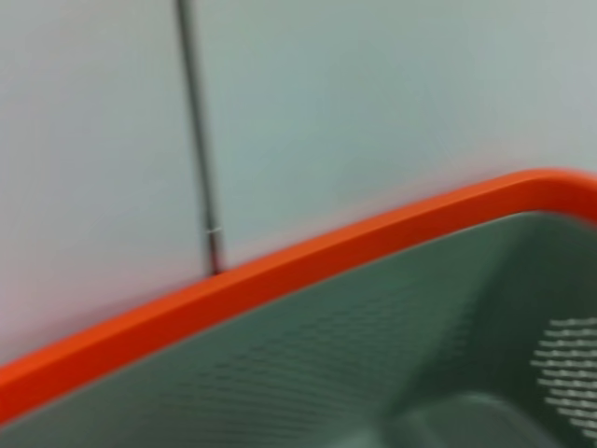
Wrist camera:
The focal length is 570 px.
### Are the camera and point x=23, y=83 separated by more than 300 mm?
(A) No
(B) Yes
A

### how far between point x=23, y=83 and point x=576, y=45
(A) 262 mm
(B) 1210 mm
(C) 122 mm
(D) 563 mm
A

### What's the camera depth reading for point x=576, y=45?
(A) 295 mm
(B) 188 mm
A

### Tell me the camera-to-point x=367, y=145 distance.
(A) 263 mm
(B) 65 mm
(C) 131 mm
A

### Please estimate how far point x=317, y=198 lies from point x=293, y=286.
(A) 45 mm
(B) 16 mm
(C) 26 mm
A

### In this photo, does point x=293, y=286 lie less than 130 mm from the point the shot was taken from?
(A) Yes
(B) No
B

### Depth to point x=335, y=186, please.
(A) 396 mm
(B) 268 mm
B

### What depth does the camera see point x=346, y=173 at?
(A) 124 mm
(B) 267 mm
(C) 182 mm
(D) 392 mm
B

